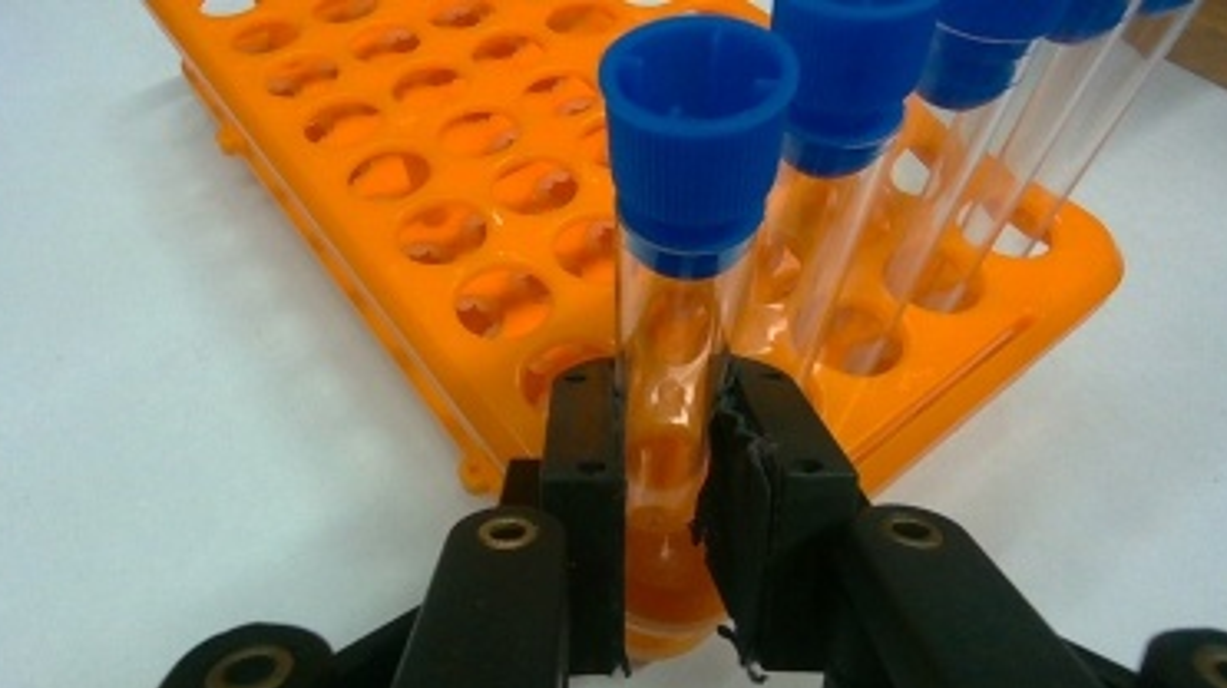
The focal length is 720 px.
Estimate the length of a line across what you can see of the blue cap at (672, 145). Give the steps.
Real size ≈ 1.3 cm
Endpoints: (610, 145), (778, 145)
Size in the image = 778 − 610 = 168 px
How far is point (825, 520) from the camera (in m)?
0.076
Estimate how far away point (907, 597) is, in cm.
6.2
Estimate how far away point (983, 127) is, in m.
0.090
